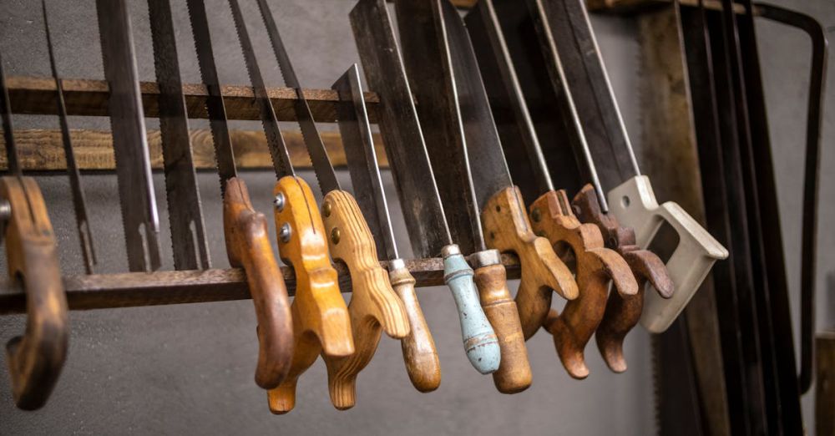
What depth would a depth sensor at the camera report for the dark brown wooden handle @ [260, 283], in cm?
around 101.1cm
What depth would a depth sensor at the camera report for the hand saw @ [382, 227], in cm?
around 117.3cm
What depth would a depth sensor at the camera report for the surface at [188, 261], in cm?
around 110.2cm
